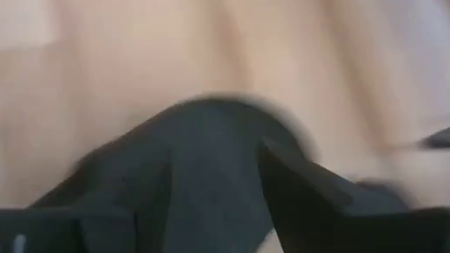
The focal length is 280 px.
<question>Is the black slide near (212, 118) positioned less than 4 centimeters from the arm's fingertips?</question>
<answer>No.</answer>
